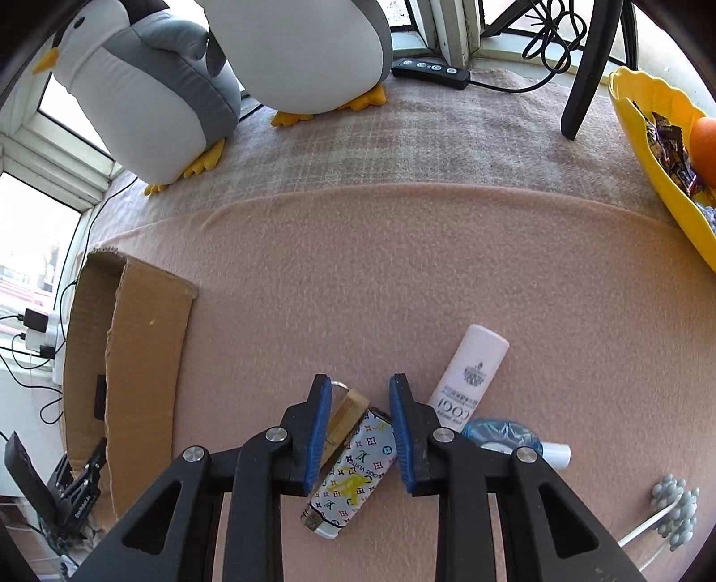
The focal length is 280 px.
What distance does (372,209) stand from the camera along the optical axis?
0.152m

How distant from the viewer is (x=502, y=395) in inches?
4.40

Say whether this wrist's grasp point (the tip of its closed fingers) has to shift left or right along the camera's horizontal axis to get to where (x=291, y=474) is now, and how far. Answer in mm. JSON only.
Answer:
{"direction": "left", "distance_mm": 20}

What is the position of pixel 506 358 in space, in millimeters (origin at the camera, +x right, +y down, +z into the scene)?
(69, 22, 115)

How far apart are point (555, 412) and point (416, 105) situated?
217 millimetres

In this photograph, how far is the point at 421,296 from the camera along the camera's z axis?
5.25 inches

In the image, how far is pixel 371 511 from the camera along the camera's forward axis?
0.383 feet

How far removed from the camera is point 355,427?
4.61 inches

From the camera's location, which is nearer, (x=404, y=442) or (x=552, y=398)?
(x=404, y=442)

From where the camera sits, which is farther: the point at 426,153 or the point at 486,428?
the point at 426,153

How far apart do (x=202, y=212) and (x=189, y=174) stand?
8.2cm

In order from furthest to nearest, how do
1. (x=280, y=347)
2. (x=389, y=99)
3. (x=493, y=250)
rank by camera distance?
(x=389, y=99) > (x=280, y=347) > (x=493, y=250)

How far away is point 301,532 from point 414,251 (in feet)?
0.574

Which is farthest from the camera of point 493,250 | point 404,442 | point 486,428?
point 493,250

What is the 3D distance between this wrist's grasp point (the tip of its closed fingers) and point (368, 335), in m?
0.026

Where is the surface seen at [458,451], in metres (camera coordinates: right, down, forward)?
(0.029, 0.041, 0.070)

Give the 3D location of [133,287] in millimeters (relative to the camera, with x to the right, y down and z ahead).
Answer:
(-138, -15, 127)

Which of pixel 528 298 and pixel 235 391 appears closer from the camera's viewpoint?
pixel 528 298

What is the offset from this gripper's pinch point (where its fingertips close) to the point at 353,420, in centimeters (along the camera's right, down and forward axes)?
(-0.4, 1.2, -1.2)

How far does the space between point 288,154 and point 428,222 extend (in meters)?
0.129

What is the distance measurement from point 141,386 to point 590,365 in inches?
10.25

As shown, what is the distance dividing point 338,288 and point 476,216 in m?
0.085

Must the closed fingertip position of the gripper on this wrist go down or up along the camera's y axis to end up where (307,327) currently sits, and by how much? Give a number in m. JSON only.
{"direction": "up", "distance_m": 0.028}

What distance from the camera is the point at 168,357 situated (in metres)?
0.159

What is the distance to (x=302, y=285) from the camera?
0.507ft

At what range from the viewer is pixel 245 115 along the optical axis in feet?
0.751

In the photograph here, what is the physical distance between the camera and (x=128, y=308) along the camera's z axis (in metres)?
0.124
